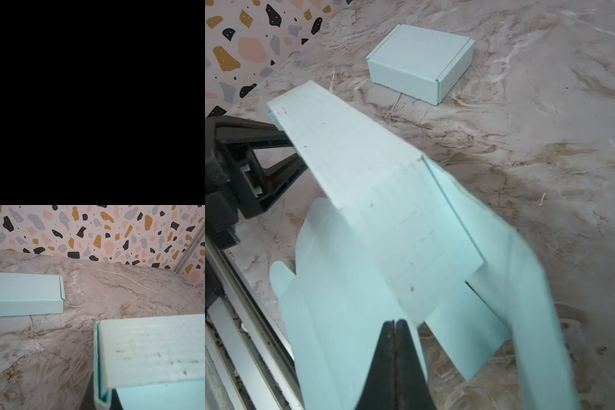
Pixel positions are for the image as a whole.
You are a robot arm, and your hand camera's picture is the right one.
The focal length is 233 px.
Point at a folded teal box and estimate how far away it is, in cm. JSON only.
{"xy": [422, 62], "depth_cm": 37.4}
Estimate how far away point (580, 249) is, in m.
0.245
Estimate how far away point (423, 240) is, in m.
0.092
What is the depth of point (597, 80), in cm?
33.4
